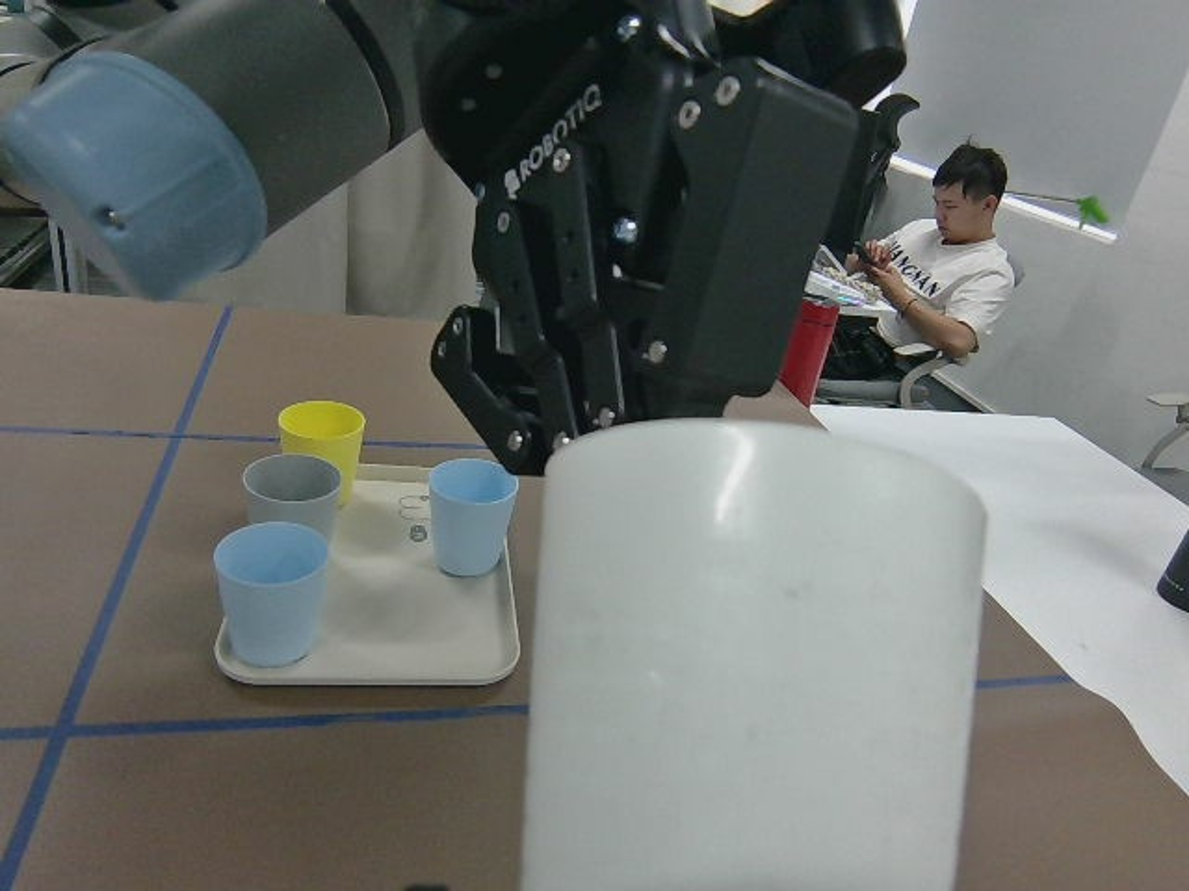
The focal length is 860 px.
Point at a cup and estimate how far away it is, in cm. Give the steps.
Position in the image: (270, 565)
Edge pixels: (271, 522), (271, 665)
Span in pixels = 665 - 522 = 143 px
Real span ≈ 10.3 cm
Distance from the camera = focal length * real span / span in pixels = 860 * 10.3 / 143 = 61.9 cm
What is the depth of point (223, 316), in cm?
119.5
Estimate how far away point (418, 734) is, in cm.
59.2
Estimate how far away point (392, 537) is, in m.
0.790
